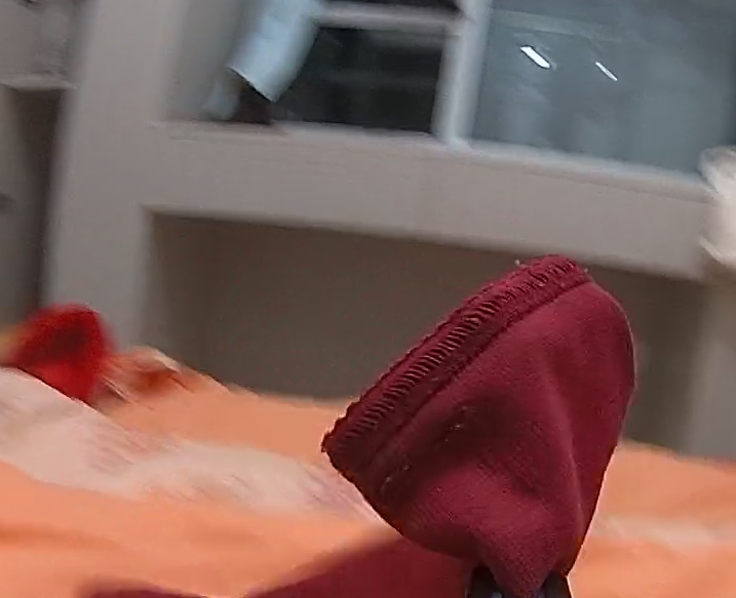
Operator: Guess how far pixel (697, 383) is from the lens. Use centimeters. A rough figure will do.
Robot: Looks like 163 centimeters.
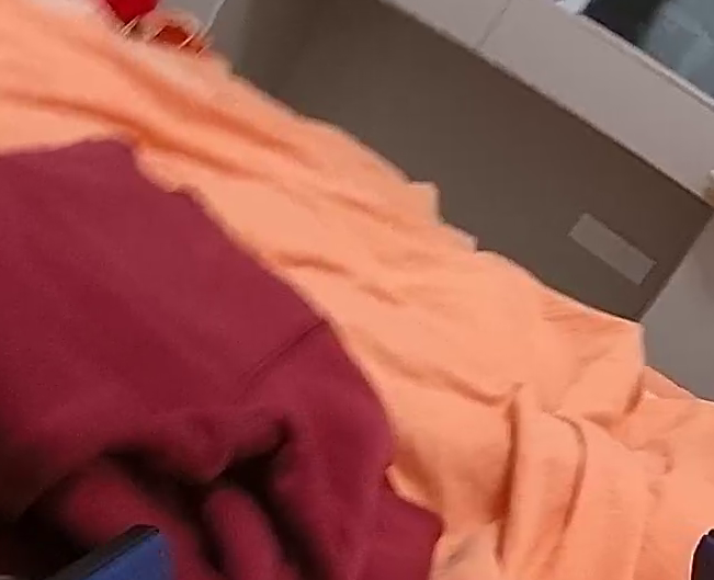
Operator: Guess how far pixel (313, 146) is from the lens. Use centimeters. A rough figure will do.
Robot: Looks like 131 centimeters.
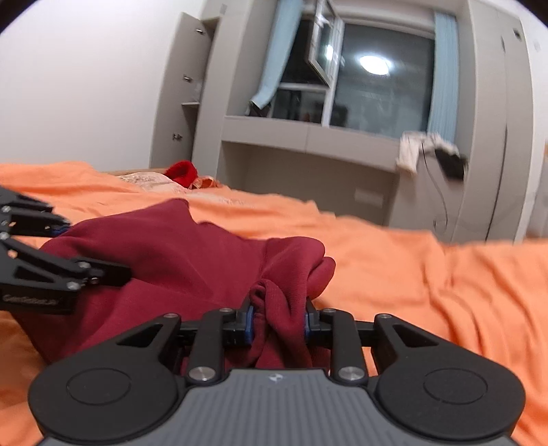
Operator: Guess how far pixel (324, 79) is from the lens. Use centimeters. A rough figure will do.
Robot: Looks like 192 centimeters.
